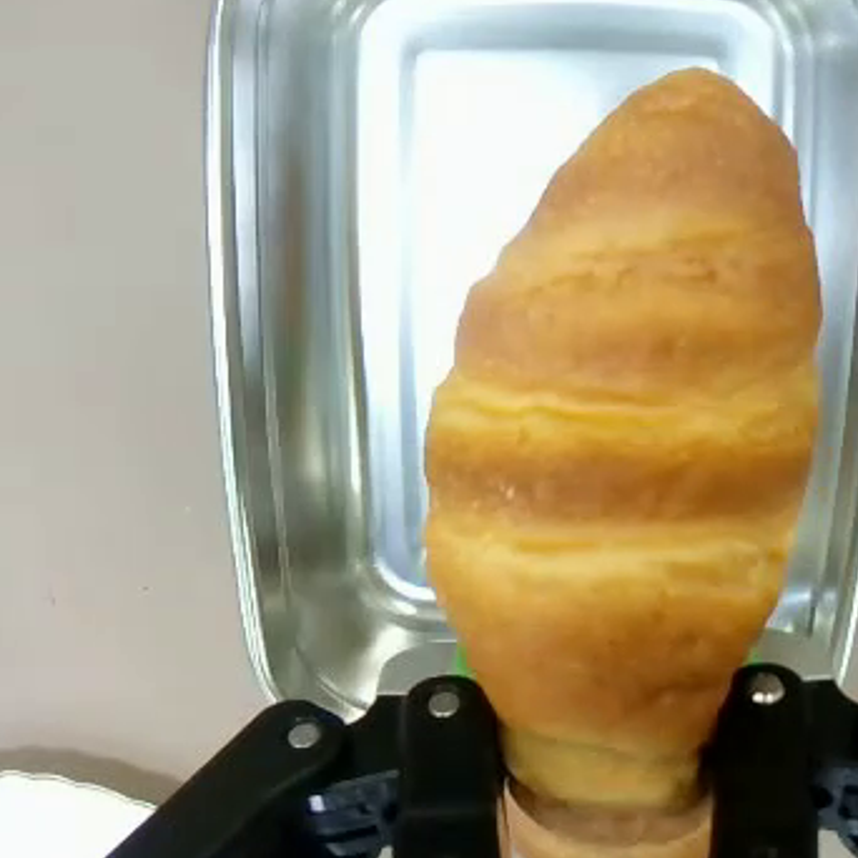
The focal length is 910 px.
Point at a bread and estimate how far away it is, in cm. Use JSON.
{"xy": [625, 452], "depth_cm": 10.5}
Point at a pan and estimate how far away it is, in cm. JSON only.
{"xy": [259, 302], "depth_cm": 17.2}
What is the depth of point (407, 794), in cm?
8.9
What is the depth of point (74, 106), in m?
0.210
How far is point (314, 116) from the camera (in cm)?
18.2
